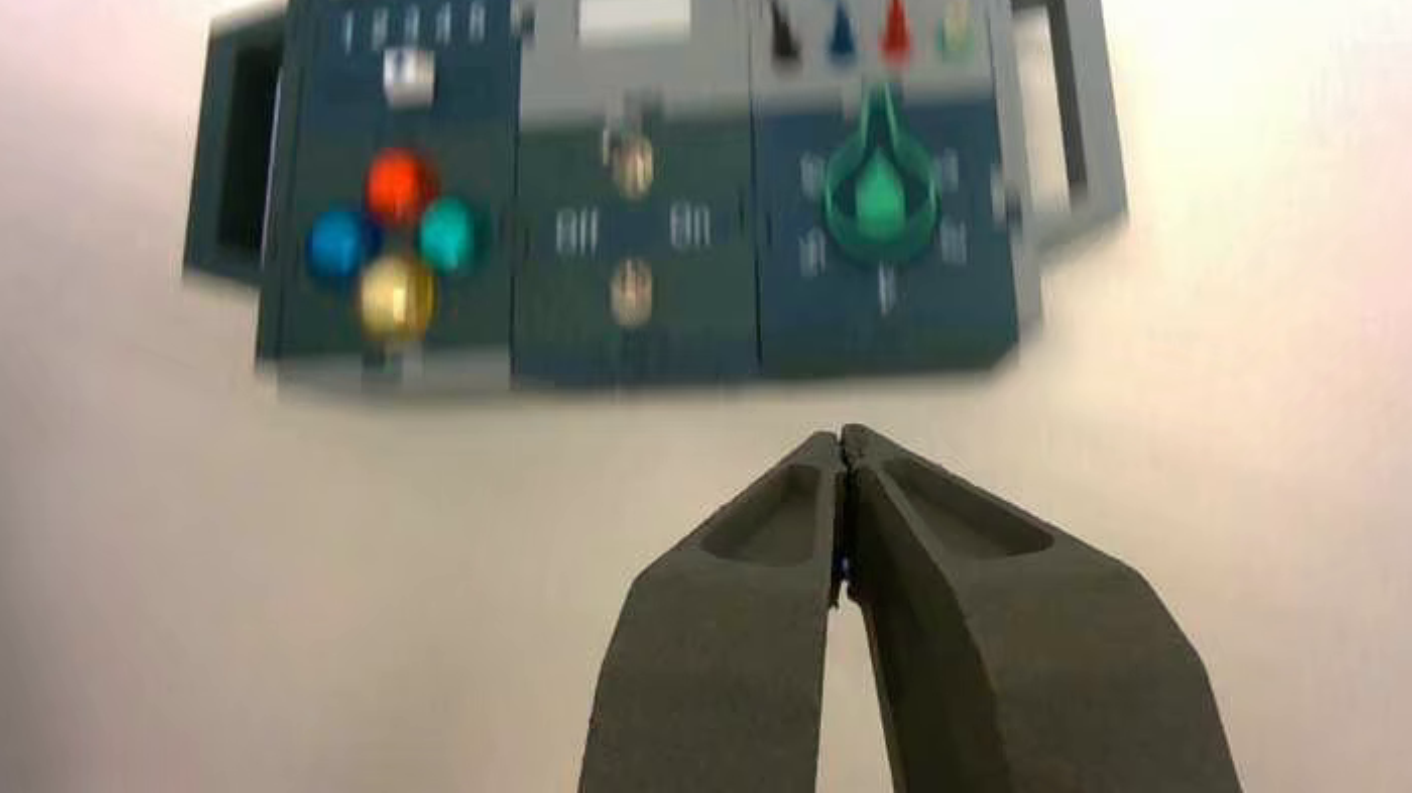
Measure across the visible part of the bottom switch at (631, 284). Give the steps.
True size ≈ 2.7 cm
Opposite edges: (631, 259), (631, 327)
Size in the image = 327 - 259 = 68 px
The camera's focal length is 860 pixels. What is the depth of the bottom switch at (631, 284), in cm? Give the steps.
Distance from the camera = focal length × true size / size in the image = 860 × 2.7 / 68 = 34.1 cm
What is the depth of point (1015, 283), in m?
0.325
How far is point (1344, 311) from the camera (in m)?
0.397
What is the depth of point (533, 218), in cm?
34.7
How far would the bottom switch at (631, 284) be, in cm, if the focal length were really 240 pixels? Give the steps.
Distance from the camera = focal length × true size / size in the image = 240 × 2.7 / 68 = 9.5 cm
